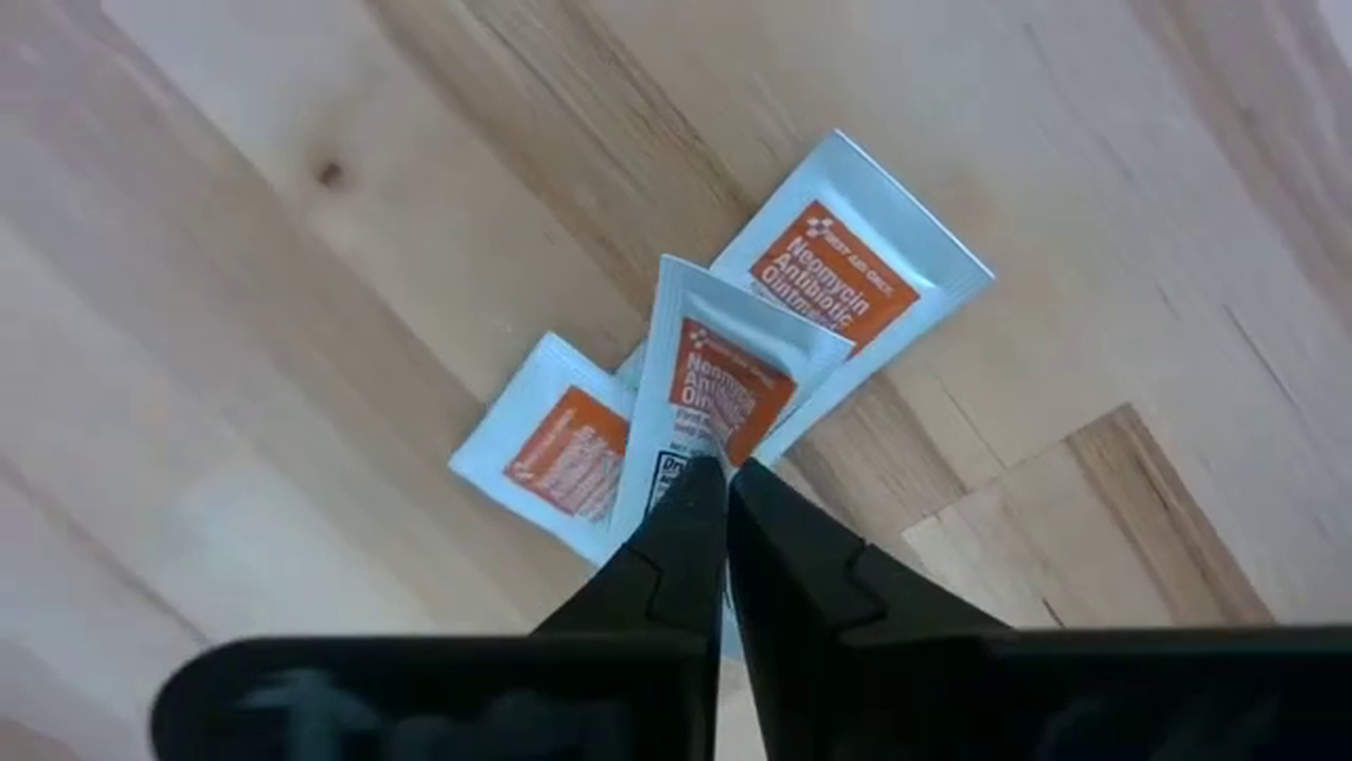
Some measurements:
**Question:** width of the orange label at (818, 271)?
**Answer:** 1.4 cm.

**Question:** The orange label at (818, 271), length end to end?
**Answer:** 2.2 cm.

